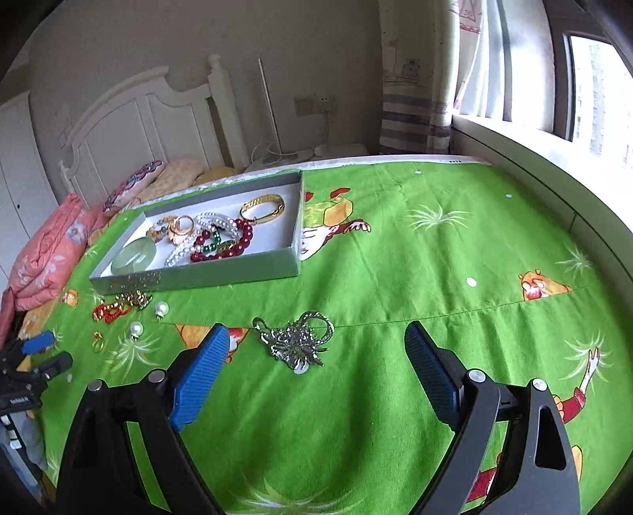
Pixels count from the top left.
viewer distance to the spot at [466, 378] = 6.4cm
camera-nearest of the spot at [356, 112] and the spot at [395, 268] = The spot at [395, 268]
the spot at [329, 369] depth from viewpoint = 14.2cm
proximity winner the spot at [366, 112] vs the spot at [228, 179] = The spot at [228, 179]
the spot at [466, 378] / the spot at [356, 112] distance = 109.7cm
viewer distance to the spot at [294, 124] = 95.4cm
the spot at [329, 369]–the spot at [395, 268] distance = 10.0cm
